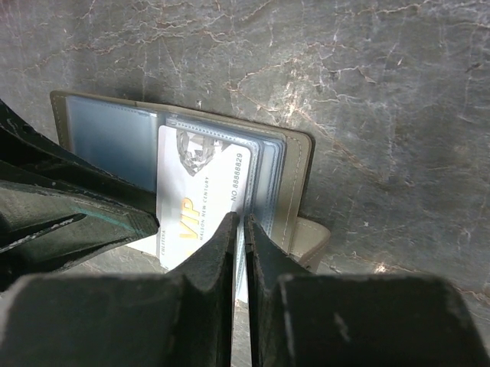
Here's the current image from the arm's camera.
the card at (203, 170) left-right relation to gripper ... Left.
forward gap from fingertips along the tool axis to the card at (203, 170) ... 0.023 meters.
